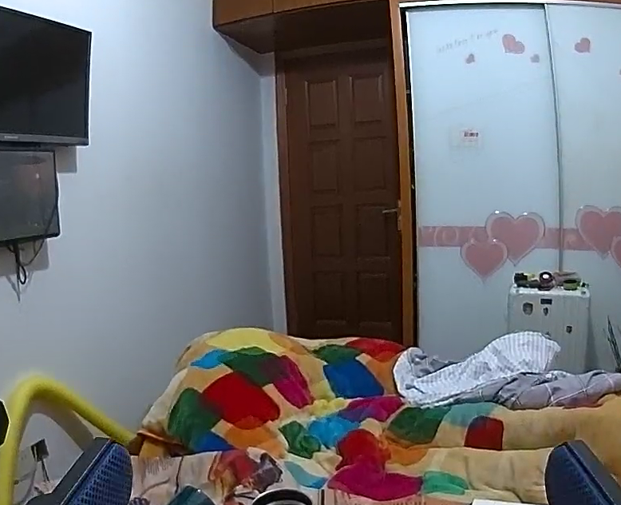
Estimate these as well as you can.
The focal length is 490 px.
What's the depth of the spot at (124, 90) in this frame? I'd estimate 6.4ft.
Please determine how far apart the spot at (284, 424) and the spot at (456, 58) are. Estimated: 6.4ft.
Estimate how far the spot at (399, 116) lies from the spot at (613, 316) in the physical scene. roughly 4.7ft
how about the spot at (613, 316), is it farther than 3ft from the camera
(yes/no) Yes.
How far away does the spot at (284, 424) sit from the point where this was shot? Somewhere near 3.4ft.
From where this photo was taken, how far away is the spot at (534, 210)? Roughly 7.1ft from the viewpoint.
